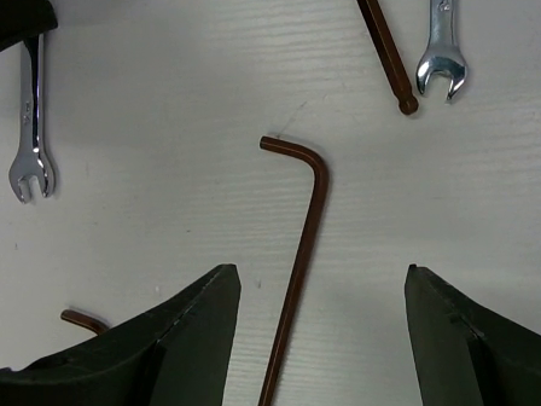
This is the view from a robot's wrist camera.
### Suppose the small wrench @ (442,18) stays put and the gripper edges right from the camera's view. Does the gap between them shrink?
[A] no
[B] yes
[B]

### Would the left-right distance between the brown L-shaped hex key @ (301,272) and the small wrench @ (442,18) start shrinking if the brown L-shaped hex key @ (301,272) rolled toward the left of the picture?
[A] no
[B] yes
[A]

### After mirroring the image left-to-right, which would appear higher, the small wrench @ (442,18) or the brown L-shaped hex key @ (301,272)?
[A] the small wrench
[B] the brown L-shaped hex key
[A]

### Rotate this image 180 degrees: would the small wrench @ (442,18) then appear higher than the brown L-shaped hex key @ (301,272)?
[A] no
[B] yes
[A]

